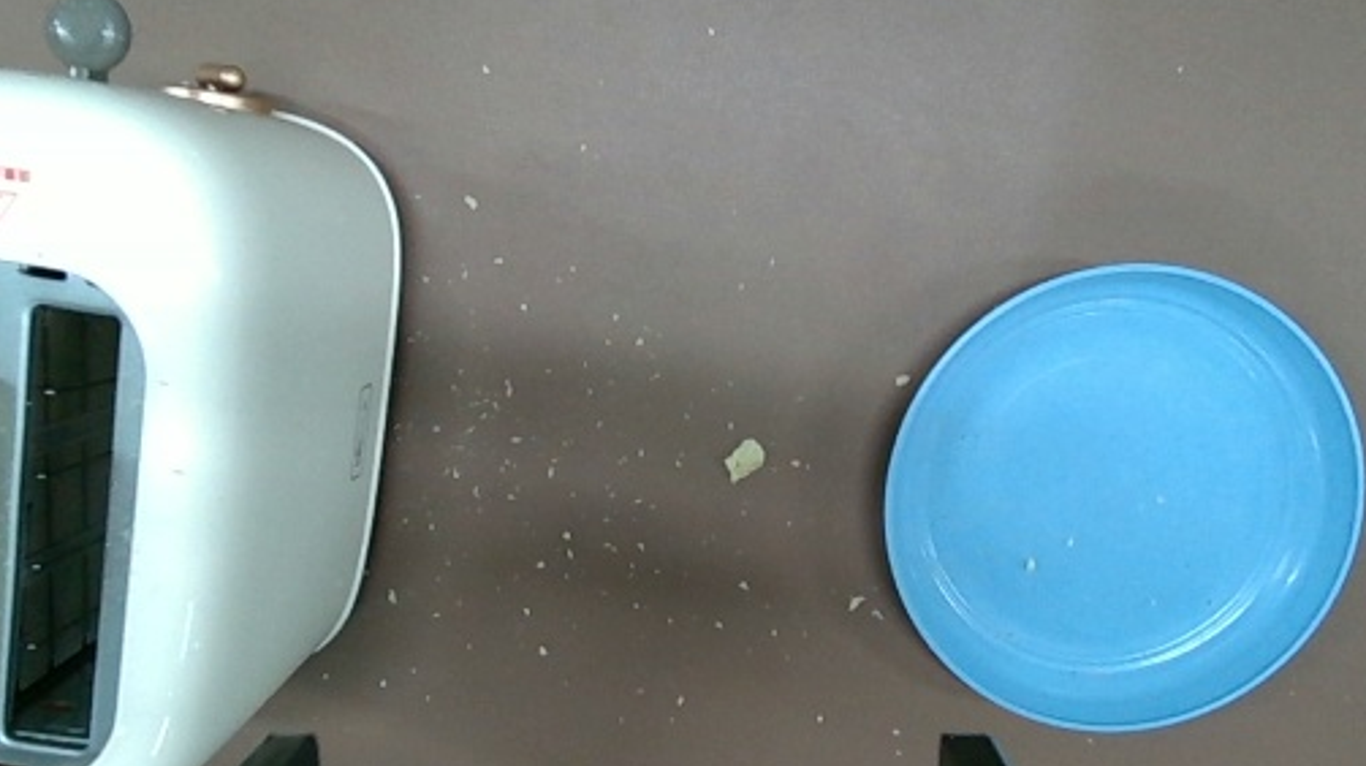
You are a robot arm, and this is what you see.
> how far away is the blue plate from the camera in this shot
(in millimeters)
approximately 452 millimetres
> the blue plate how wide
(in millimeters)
approximately 198 millimetres
